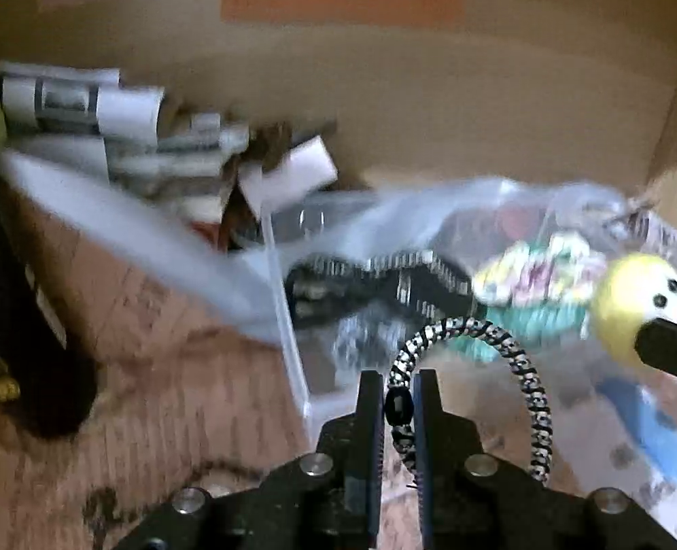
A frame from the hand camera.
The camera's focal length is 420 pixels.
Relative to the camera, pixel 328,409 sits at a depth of 0.160m.
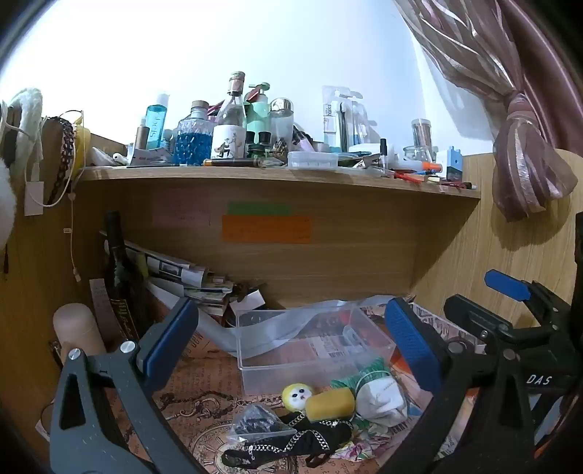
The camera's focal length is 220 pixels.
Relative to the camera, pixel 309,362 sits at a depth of 0.282m.
